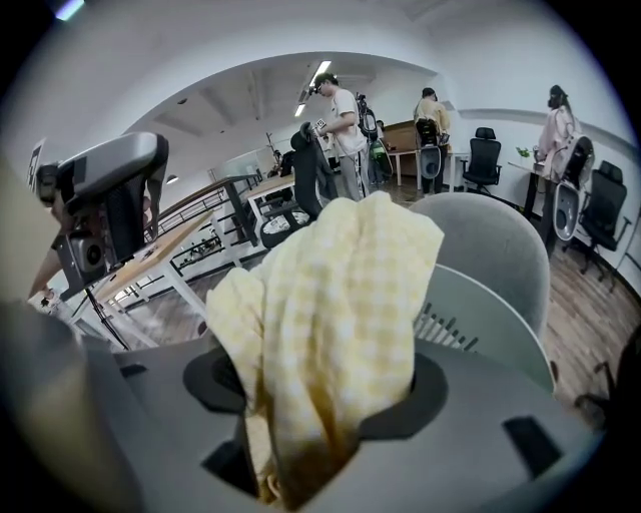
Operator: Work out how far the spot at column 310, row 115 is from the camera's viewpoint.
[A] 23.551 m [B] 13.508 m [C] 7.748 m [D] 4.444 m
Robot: [D]
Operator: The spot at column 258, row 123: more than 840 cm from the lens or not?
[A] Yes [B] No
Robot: [B]
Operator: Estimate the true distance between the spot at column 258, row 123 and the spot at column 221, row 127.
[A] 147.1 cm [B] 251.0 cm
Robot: [A]
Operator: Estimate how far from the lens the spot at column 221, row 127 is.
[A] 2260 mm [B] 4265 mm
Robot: [B]
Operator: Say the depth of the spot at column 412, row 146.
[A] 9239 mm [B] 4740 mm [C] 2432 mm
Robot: [C]
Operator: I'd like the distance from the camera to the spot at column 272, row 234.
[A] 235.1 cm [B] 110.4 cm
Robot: [B]
